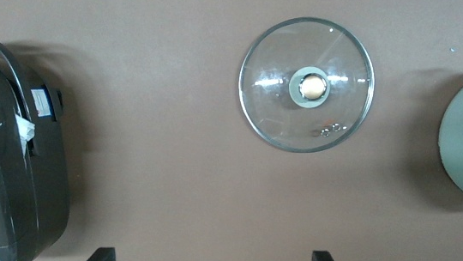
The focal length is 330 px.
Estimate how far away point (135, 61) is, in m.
0.601
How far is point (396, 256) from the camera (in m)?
0.645
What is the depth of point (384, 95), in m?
0.600
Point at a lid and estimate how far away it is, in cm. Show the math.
Position in the image: (305, 85)
Edges: (239, 84), (373, 84)
Apparent size = 373 - 239 = 134 px
Real size ~ 24.1 cm
Depth = focal length * real size / apparent size = 330 * 24.1 / 134 = 59.4 cm
